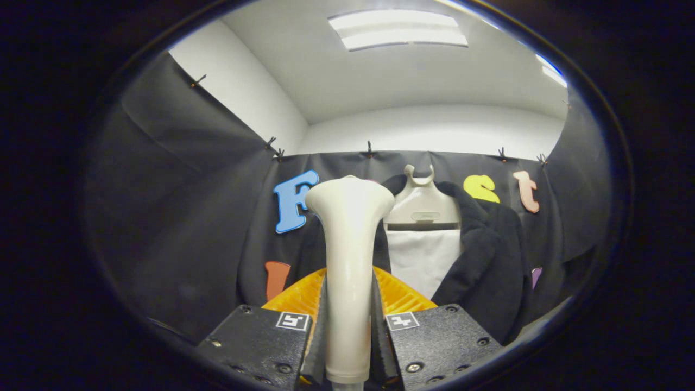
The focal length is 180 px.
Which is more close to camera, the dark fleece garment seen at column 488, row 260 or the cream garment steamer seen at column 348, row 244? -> the cream garment steamer
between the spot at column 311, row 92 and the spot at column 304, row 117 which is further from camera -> the spot at column 304, row 117
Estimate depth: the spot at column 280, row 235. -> 721 mm
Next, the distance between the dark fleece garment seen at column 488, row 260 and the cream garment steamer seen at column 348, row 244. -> 207 mm
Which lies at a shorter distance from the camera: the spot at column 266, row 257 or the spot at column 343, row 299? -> the spot at column 343, row 299
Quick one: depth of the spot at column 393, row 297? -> 89 mm
